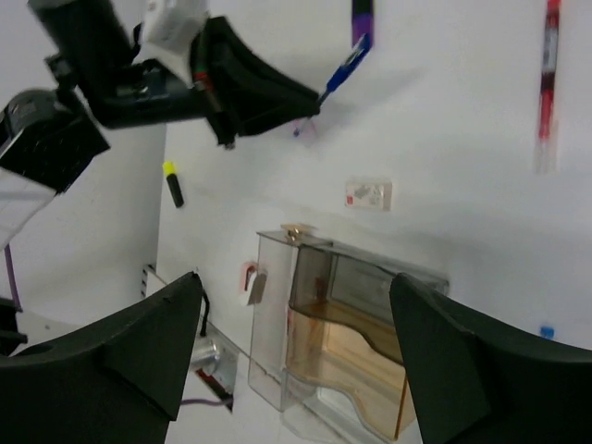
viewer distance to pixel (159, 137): 89 cm
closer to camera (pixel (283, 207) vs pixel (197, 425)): pixel (283, 207)
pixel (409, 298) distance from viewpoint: 12 cm
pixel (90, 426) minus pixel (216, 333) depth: -62 cm
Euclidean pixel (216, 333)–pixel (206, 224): 21 cm
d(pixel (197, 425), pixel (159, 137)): 66 cm
